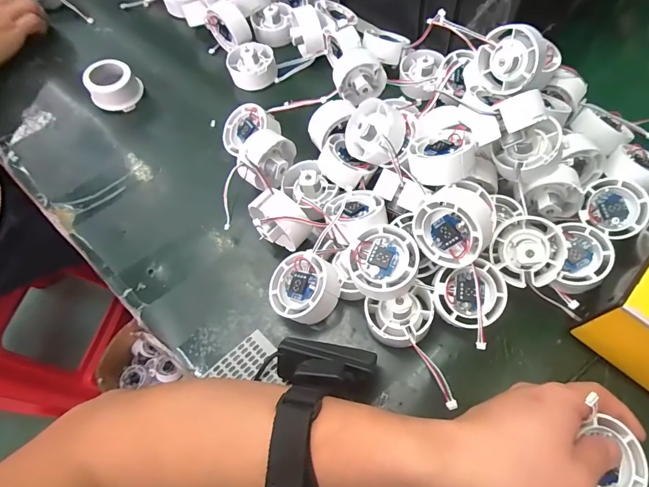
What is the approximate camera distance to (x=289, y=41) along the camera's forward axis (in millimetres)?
461

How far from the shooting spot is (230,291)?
0.340 meters

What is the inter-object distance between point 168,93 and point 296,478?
437mm

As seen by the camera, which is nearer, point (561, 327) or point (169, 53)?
point (561, 327)

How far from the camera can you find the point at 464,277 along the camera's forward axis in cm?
28.2

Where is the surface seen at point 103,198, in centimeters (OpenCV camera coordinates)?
(-22.0, -4.5, 40.2)

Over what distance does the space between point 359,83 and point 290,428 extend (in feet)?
1.097

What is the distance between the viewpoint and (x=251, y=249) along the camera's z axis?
1.175ft

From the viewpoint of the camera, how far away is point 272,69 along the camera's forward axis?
45.0cm

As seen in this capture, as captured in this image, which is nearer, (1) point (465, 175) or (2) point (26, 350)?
(1) point (465, 175)

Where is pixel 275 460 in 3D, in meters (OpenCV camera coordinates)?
(-0.026, 0.121, 0.213)

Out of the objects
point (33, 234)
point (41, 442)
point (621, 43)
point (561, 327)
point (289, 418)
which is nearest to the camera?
point (289, 418)

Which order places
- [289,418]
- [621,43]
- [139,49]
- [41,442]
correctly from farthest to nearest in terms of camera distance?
[621,43] → [139,49] → [41,442] → [289,418]

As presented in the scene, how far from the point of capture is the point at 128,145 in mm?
444

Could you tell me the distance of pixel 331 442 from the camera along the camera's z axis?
8.33 inches

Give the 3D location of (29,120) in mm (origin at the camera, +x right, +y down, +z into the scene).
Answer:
(-337, -143, 471)

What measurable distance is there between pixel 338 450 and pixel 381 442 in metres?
0.025

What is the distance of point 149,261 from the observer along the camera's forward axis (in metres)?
0.363

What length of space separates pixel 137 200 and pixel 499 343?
1.236 feet

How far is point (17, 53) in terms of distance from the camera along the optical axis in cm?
49.6

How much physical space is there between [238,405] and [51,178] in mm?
333

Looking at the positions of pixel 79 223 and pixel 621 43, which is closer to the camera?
pixel 79 223

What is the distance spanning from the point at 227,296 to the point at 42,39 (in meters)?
0.445
